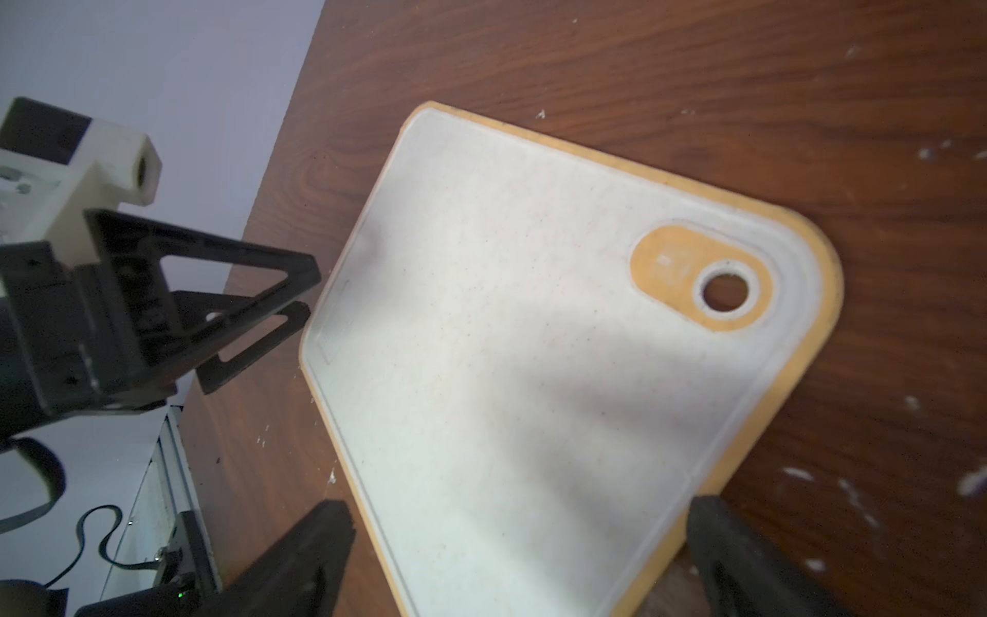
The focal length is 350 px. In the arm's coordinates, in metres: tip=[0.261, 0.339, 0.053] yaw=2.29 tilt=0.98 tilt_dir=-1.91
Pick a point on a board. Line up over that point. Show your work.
Board: at (534, 320)
Spot straight below the gripper: (564, 493)
Error right in the picture ~ -0.008 m
Error up in the picture ~ 0.060 m
Picture right, in the arm's axes = (cos(yaw), sin(yaw)) = (cos(2.29), sin(2.29)) = (-0.659, 0.752)
Picture up, in the arm's axes = (-sin(yaw), cos(yaw)) = (-0.752, -0.659)
Move = error right * picture right + error up * picture up = -0.008 * (-0.659, 0.752) + 0.060 * (-0.752, -0.659) = (-0.040, -0.046) m
Goal = tip + move = (0.261, 0.339) + (-0.040, -0.046) = (0.221, 0.293) m
Length of the move = sqrt((-0.040)**2 + (-0.046)**2) = 0.061 m
Lined up before the move (within 0.02 m)? 0.061 >= 0.02, so no
